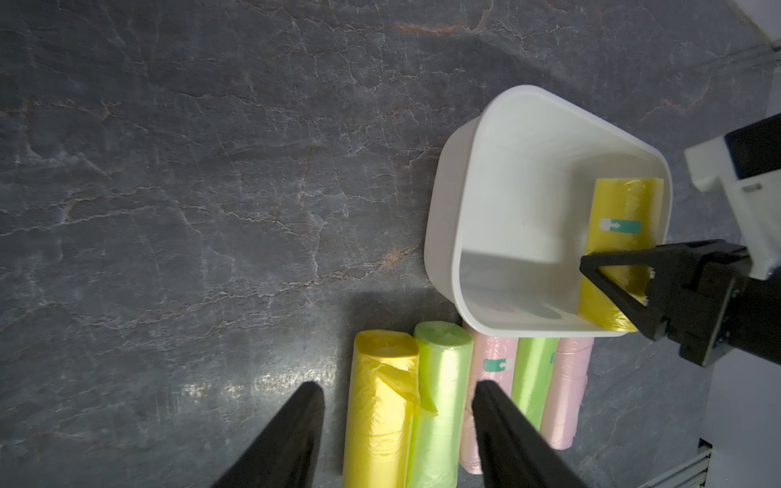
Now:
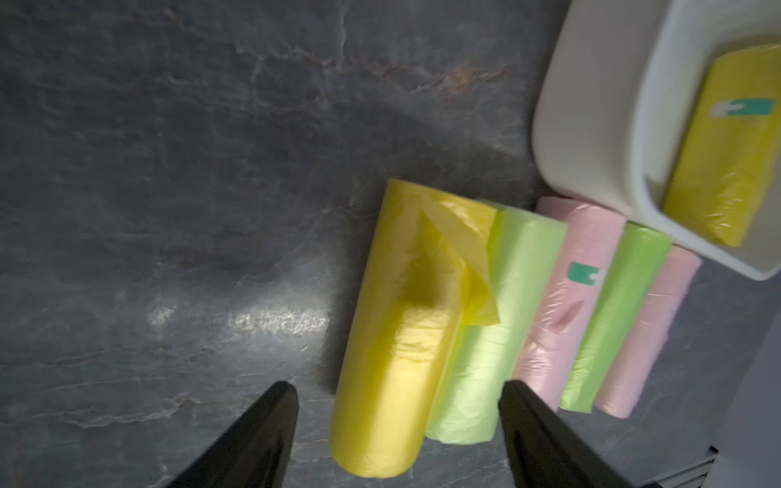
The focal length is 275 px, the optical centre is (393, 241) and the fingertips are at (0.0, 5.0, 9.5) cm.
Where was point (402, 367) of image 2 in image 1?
[378, 459]
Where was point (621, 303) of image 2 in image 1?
[535, 371]
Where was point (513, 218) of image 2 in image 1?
[434, 350]
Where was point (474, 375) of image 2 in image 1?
[431, 450]
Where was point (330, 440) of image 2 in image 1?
out of view
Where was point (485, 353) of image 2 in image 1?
[435, 436]
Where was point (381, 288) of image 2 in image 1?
[357, 415]
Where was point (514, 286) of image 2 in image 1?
[443, 390]
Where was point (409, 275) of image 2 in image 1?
[372, 407]
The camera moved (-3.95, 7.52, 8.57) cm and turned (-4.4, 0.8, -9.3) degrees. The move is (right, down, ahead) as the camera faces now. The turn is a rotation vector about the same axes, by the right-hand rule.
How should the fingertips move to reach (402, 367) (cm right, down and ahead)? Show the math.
In image 1: (378, 459)
Lens distortion: small
Corrected for the turn = (378, 459) rotated by (4.4, -0.8, 9.3) degrees = (344, 422)
Parallax in x = 344 - 402 = -58 px
Pixels from centre = 344 - 393 = -49 px
Depth = (focal length * move right - pixels from centre * move ahead) / parallax = (275 * (-3.95) - (-49) * 8.57) / (-58) = (-1086.25 - (-419.93)) / (-58) = -666.32 / (-58) = 11.5 cm
Right of the camera ≈ 0.4 cm
Down from the camera ≈ 5.0 cm
Offset = (right, down, depth) - fingertips = (0.4, 5.0, 11.5) - (0.0, 5.0, 9.5) = (0.4, 0.0, 2.0) cm
Between the fingers? no
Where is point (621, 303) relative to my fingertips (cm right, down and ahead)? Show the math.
In image 1: (535, 371)
Lens distortion: small
Corrected for the turn = (535, 371) rotated by (4.4, -0.8, 9.3) degrees = (505, 365)
Parallax in x = 505 - 621 = -116 px
Pixels from centre = 505 - 393 = 112 px
Depth = (focal length * move right - pixels from centre * move ahead) / parallax = (275 * (-3.95) - 112 * 8.57) / (-116) = (-1086.25 - 959.84) / (-116) = -2046.09 / (-116) = 17.6 cm
Right of the camera ≈ 14.7 cm
Down from the camera ≈ 3.8 cm
Offset = (right, down, depth) - fingertips = (14.7, 3.8, 17.6) - (0.0, 5.0, 9.5) = (14.7, -1.2, 8.1) cm
Between the fingers? no
